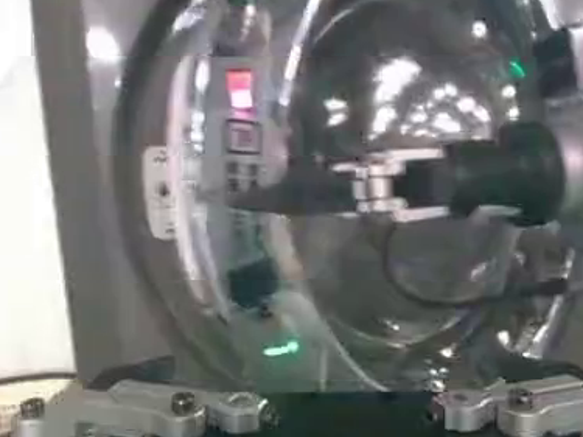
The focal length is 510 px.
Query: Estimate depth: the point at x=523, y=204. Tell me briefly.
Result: Maybe 31.1 centimetres.
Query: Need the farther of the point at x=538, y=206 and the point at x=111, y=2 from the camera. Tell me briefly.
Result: the point at x=111, y=2
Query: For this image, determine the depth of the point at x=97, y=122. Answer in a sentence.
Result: The depth is 43.8 centimetres.
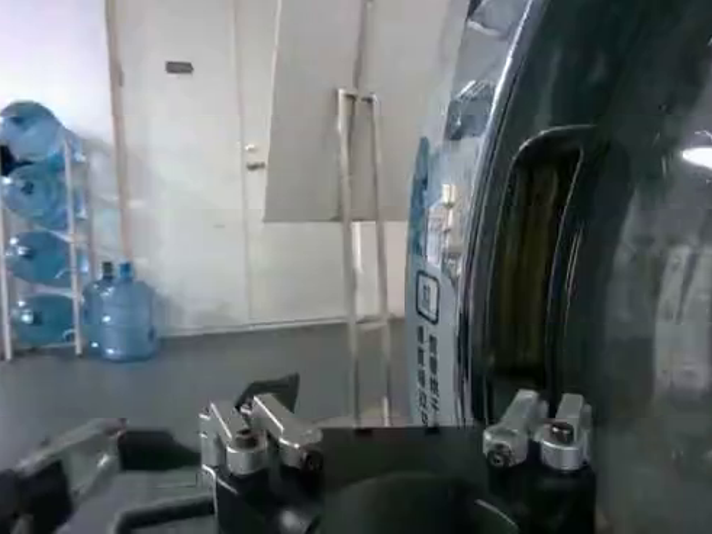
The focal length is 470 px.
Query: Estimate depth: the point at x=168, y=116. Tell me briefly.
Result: Maybe 293.1 centimetres.
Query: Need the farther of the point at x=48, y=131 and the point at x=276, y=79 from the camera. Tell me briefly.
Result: the point at x=48, y=131
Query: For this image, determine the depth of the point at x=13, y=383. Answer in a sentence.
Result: The depth is 214.1 centimetres.
